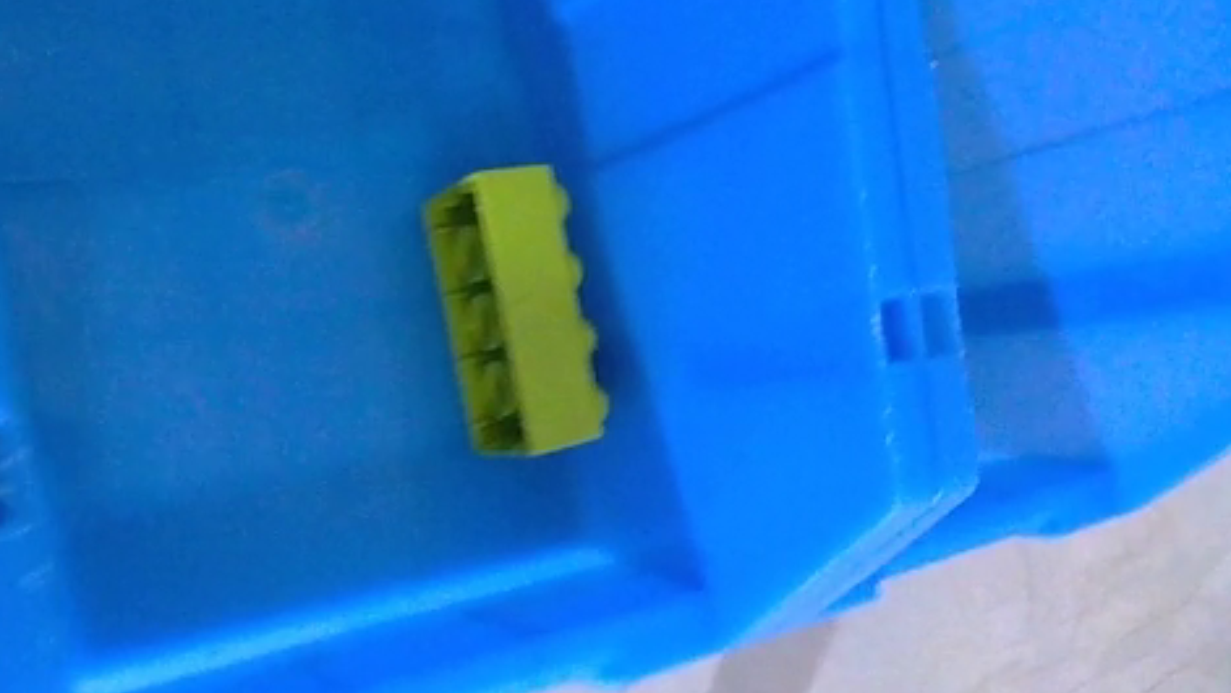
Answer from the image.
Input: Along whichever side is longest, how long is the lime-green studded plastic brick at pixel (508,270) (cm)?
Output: About 6.4 centimeters
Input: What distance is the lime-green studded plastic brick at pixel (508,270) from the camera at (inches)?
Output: About 9.0 inches
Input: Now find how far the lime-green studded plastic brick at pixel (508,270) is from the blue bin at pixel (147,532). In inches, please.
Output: About 3.8 inches
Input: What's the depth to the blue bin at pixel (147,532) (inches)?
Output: About 8.6 inches
